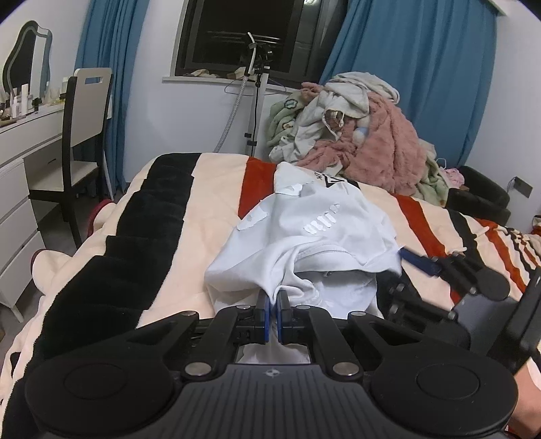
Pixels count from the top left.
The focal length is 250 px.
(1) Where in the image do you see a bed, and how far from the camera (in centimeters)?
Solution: x=210, y=189, 45.6 cm
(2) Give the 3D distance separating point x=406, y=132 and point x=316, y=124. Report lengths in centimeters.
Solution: 48.3
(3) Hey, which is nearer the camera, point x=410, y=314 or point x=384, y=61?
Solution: point x=410, y=314
